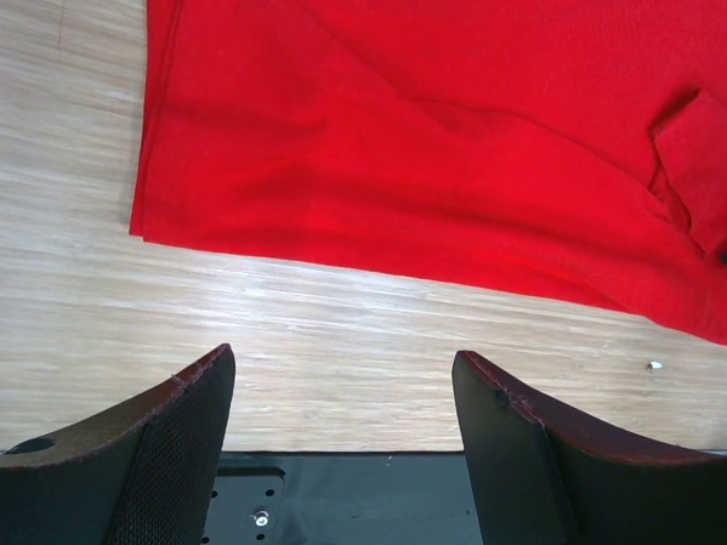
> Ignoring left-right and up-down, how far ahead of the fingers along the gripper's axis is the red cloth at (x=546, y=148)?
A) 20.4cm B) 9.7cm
A
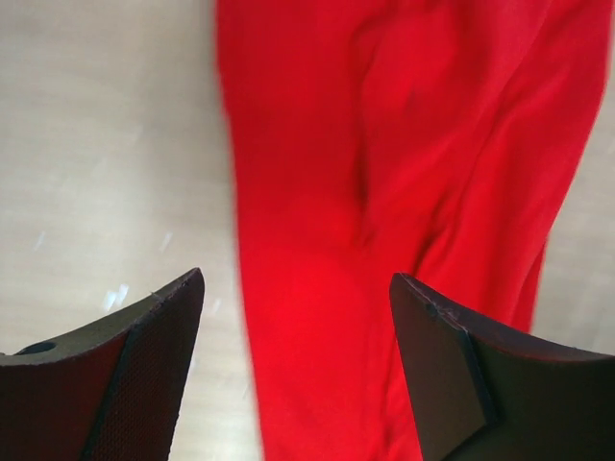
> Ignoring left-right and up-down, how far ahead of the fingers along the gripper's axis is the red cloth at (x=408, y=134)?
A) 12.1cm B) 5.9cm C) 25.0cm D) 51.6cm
A
